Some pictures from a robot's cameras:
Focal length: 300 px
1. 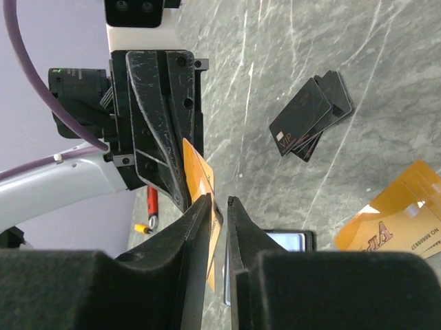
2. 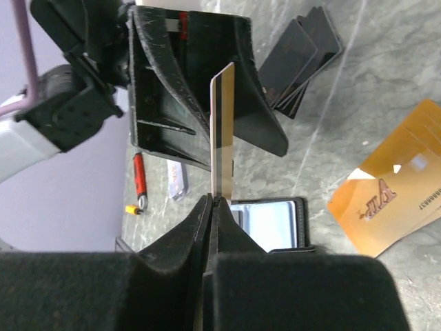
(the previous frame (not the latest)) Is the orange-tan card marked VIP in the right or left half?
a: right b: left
a

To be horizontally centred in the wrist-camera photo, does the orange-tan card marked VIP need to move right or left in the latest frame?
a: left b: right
a

